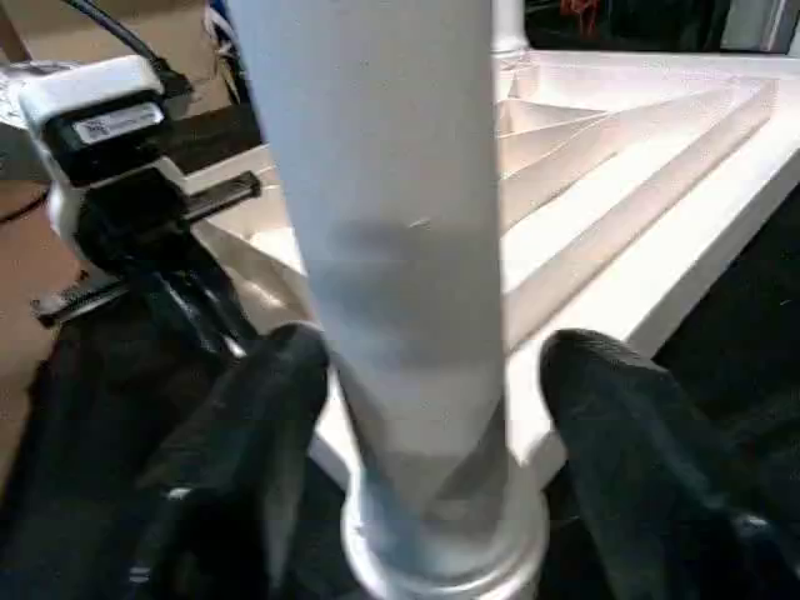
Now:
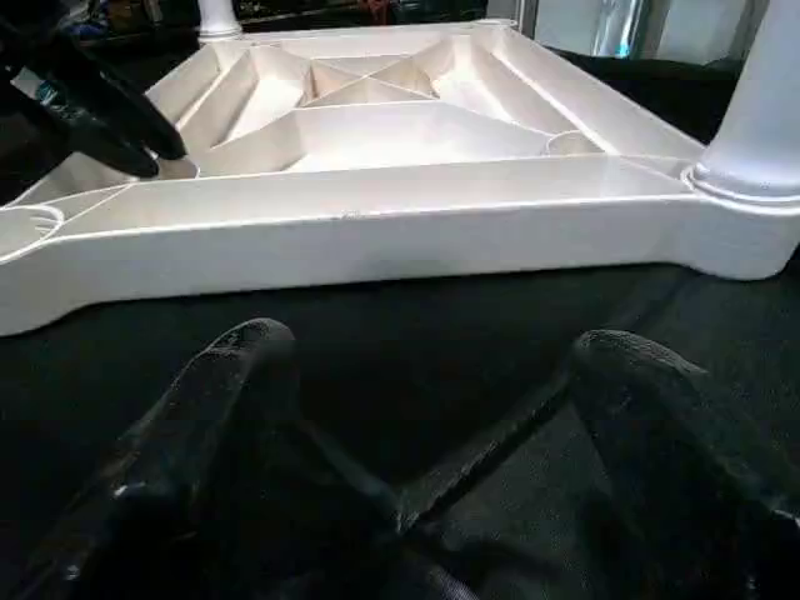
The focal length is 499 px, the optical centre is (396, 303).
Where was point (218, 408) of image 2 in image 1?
on the gripper
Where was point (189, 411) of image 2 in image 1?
on the gripper
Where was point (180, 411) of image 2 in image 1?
on the gripper
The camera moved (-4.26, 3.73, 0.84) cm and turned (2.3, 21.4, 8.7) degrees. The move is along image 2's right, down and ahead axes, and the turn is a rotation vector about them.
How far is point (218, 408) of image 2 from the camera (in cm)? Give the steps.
Match in image 1: it moves with the camera, so can't triangulate
Depth by eye ≈ 7.1 cm
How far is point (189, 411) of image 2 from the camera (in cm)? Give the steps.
Match in image 1: it moves with the camera, so can't triangulate
Depth by eye ≈ 7.0 cm
